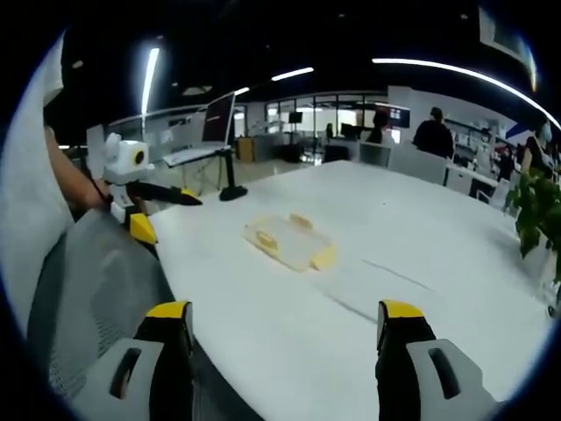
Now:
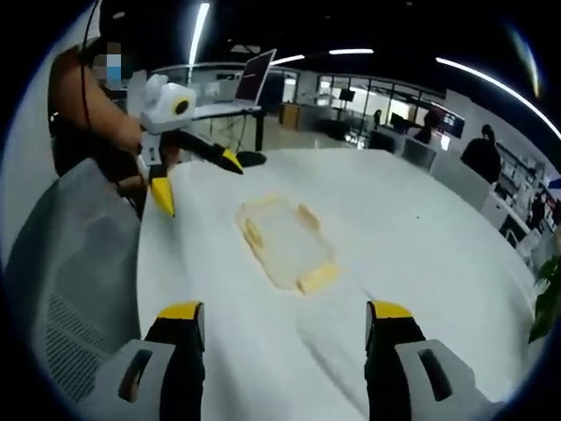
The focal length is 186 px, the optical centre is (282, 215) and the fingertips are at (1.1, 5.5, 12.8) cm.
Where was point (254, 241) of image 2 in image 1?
[268, 246]
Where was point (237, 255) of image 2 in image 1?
[257, 259]
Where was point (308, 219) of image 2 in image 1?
[301, 222]
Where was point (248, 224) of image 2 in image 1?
[260, 235]
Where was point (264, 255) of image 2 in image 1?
[278, 254]
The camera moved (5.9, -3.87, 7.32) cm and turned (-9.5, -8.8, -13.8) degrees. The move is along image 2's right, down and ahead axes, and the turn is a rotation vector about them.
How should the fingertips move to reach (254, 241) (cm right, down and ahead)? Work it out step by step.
In image 1: (268, 246)
Lens distortion: small
Without the rotation = (268, 246) rotated by (9.5, 8.8, 13.8) degrees = (293, 214)
Disparity in x = 293 - 254 = 39 px
Pixels from centre = 293 - 282 = 11 px
Depth = (focal length · move right - pixels from centre · move ahead) / disparity = (186 · 5.9 - 11 · 7.32) / 39 = (1097.4 - 80.52) / 39 = 1016.88 / 39 = 26.1 cm
Right of the camera = (x - centre x) · depth / focal length = (254 - 282) · 26.1 / 186 = -3.9 cm
Down from the camera = (y - centre y) · depth / focal length = (241 - 215) · 26.1 / 186 = 3.6 cm
From the fingertips = (right, down, depth) - fingertips = (-3.9, 3.6, 26.1) - (1.1, 5.5, 12.8) = (-5.0, -1.9, 13.3) cm
Would the fingertips close on that exact spot? no
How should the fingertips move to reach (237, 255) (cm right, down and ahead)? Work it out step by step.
In image 1: (257, 259)
Lens distortion: small
Without the rotation = (257, 259) rotated by (9.5, 8.8, 13.8) degrees = (280, 224)
Disparity in x = 280 - 237 = 43 px
Pixels from centre = 280 - 282 = -2 px
Depth = (focal length · move right - pixels from centre · move ahead) / disparity = (186 · 5.9 - (-2) · 7.32) / 43 = (1097.4 - (-14.64)) / 43 = 1112.04 / 43 = 25.9 cm
Right of the camera ≈ -6.4 cm
Down from the camera ≈ 5.8 cm
From the fingertips = (right, down, depth) - fingertips = (-6.4, 5.8, 25.9) - (1.1, 5.5, 12.8) = (-7.5, 0.3, 13.1) cm
Would the fingertips close on that exact spot? no
